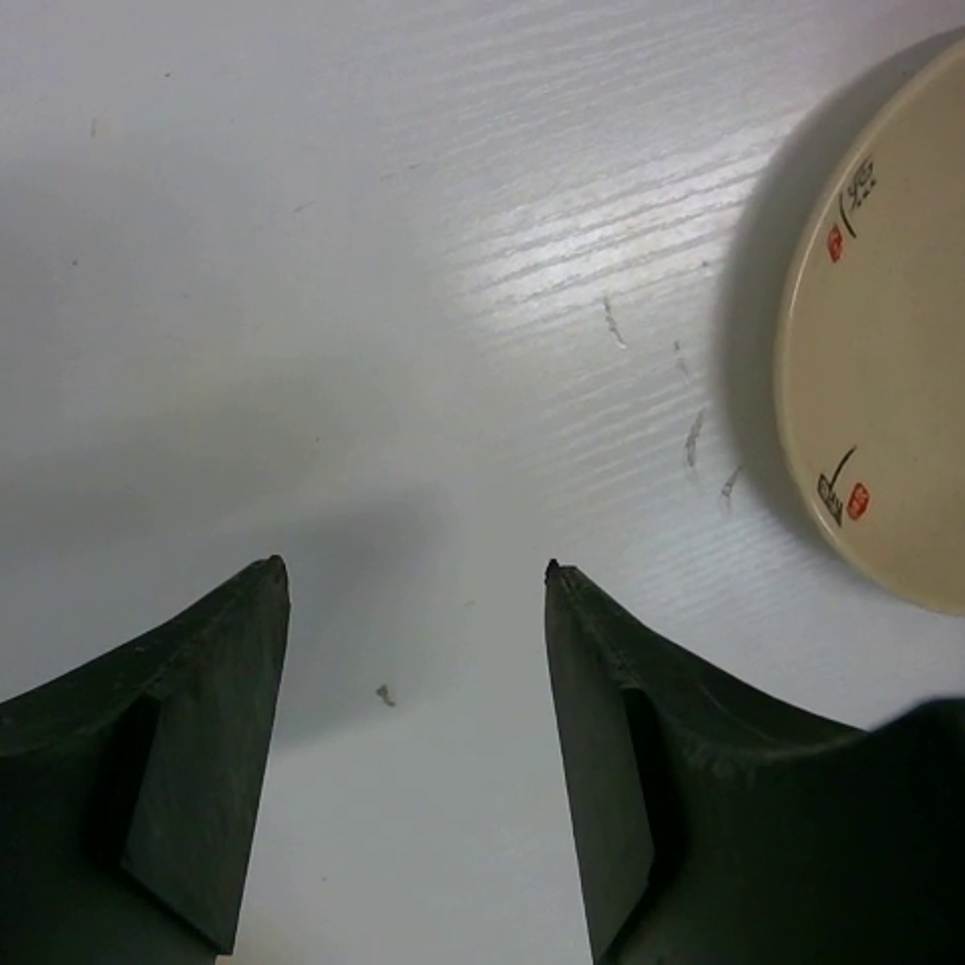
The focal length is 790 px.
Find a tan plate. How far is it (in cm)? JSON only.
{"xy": [933, 346], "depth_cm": 20.5}
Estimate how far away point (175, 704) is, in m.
0.090
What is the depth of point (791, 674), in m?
0.229
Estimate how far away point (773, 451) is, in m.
0.210
